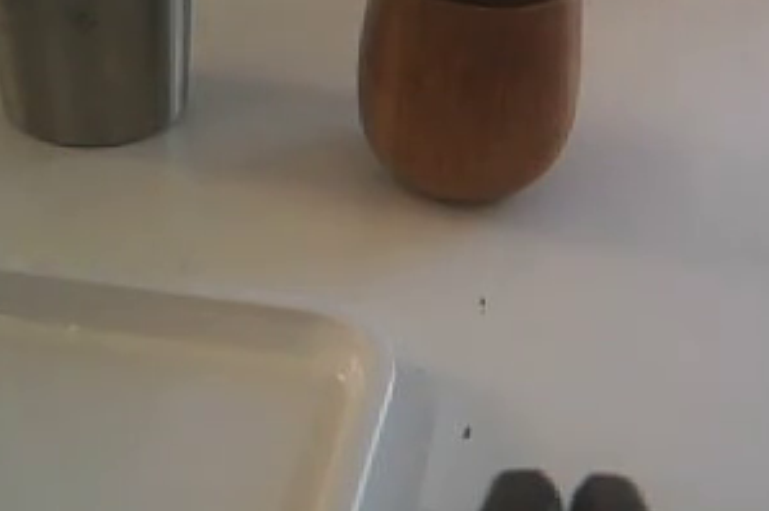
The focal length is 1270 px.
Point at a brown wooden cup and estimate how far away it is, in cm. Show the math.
Position in the image: (470, 34)
Opposite edges: (359, 63), (579, 63)
Size in pixels = 579 − 359 = 220 px
Physical size ≈ 7.2 cm
Distance = focal length × physical size ÷ size in pixels = 1270 × 7.2 ÷ 220 = 41.6 cm
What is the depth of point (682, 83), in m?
0.537
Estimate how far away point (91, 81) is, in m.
0.426
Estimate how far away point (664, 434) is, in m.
0.359
